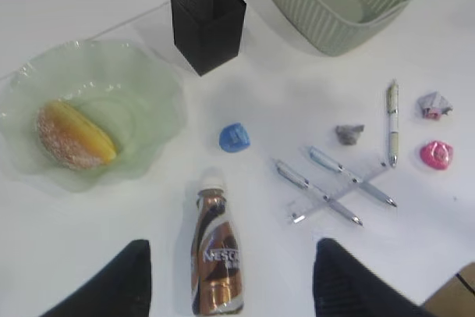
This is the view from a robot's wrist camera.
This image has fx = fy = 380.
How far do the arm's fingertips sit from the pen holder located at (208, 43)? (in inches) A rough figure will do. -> ~17 in
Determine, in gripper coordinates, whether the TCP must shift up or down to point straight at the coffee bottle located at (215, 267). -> Down
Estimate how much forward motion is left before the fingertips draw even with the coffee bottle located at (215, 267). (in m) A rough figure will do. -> ~0.25 m
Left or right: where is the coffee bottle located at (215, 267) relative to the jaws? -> Left
